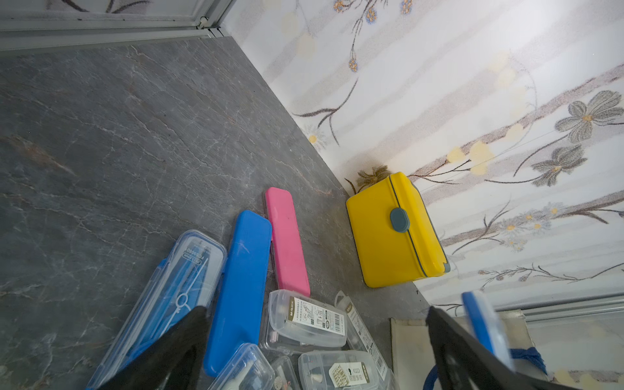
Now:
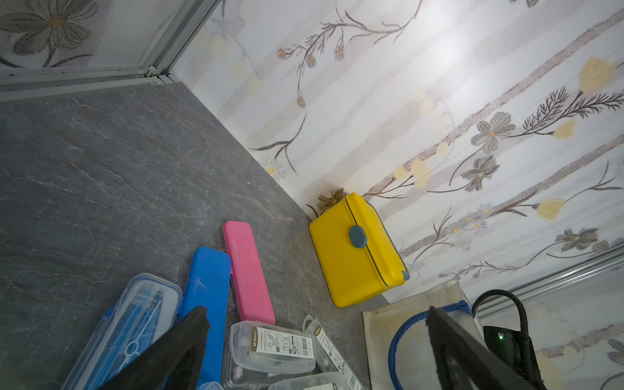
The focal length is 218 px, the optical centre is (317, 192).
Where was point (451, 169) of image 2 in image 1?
[521, 158]
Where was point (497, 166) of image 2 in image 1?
[583, 159]
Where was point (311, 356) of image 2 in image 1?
[342, 333]
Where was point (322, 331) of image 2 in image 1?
[353, 308]
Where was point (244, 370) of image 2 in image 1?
[279, 335]
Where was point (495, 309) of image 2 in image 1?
[538, 318]
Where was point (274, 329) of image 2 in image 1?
[310, 302]
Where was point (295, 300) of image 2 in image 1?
[329, 274]
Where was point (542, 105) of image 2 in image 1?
out of view
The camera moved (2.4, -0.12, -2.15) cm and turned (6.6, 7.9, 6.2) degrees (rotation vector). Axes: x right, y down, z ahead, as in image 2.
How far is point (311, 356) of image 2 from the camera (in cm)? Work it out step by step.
Match in image 1: (342, 333)
Lens distortion: small, but non-square pixels can throw off triangulation
Depth ≈ 29.5 cm
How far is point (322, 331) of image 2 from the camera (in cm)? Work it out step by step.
Match in image 1: (353, 308)
Lens distortion: small, but non-square pixels can throw off triangulation
Depth ≈ 36.6 cm
